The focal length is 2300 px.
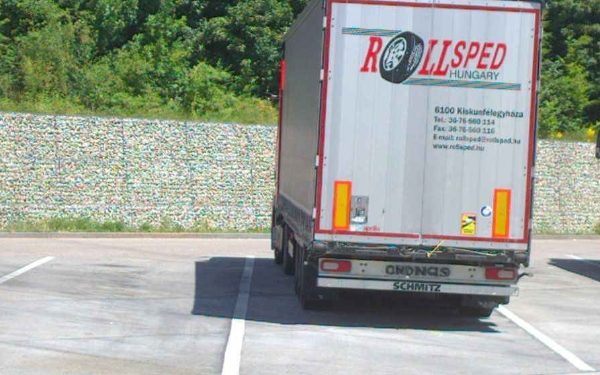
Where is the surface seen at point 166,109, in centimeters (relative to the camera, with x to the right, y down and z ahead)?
(-328, -191, 5645)

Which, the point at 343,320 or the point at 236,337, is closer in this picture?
the point at 236,337

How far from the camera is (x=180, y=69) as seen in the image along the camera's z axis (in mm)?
57678

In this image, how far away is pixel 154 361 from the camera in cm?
2158

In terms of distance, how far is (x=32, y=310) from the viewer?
88.6 ft

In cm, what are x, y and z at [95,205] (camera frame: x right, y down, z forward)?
(-462, 41, 5182)

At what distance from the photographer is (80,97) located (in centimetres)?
5378

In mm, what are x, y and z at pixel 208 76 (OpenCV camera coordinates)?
(-2316, -2790, 58358)

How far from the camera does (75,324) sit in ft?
82.7

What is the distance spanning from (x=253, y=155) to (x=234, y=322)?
29.5m

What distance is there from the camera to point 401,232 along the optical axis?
87.7ft

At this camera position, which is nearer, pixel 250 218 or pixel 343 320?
pixel 343 320

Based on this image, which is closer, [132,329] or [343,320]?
[132,329]

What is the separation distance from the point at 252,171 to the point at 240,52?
515 cm

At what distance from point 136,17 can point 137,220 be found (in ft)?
23.2

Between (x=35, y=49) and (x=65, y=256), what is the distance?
622 inches

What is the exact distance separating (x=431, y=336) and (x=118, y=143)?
27.0m

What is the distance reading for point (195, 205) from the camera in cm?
5399

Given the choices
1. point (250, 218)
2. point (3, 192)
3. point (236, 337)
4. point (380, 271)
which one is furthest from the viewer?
point (250, 218)

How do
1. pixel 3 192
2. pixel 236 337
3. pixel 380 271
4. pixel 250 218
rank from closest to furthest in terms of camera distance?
pixel 236 337 < pixel 380 271 < pixel 3 192 < pixel 250 218

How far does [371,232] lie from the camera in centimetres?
2670

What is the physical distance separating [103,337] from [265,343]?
1.68 m

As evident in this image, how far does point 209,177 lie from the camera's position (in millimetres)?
54532
